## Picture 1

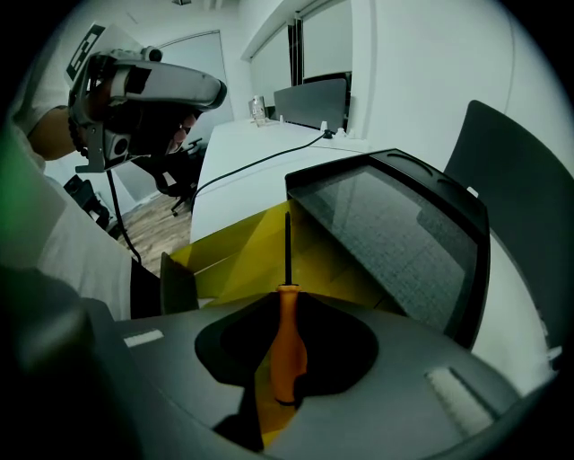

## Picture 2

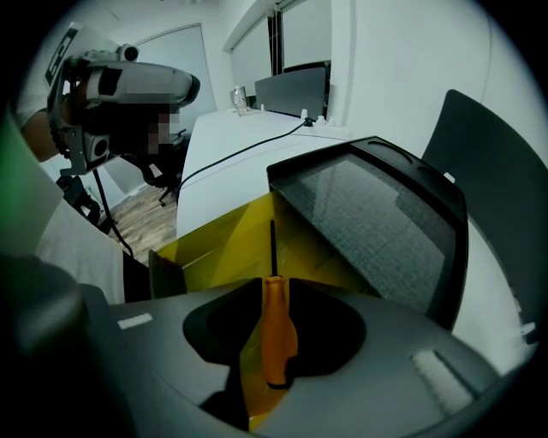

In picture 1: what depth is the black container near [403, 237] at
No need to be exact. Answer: 10cm
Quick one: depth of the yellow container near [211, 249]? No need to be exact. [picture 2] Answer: 15cm
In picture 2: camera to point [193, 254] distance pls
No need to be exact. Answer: 14cm
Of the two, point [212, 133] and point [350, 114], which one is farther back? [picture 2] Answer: Point [212, 133]
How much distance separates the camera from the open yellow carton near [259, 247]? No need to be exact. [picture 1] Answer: 17cm
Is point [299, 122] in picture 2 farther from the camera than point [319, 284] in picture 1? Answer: Yes
